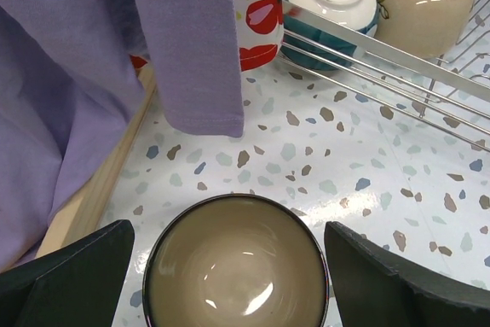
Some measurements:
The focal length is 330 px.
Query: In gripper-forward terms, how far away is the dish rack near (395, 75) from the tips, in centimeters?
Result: Approximately 27.5 centimeters
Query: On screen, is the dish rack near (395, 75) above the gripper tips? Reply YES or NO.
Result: YES
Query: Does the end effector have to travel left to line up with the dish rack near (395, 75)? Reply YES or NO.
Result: NO
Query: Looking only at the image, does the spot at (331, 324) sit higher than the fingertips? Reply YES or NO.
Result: NO
